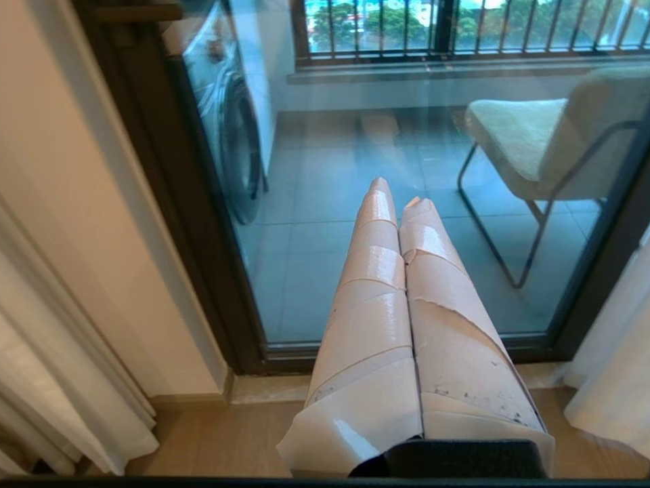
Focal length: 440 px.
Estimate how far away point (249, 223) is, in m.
0.989
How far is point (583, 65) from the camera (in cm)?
74.8
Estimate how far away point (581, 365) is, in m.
1.173
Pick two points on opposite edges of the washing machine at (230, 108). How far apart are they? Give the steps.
Actual span ≈ 9.9 cm
Opposite edges: (200, 116), (252, 103)
Span in pixels = sqrt((252 - 200)^2 + (116 - 103)^2) = 54 px
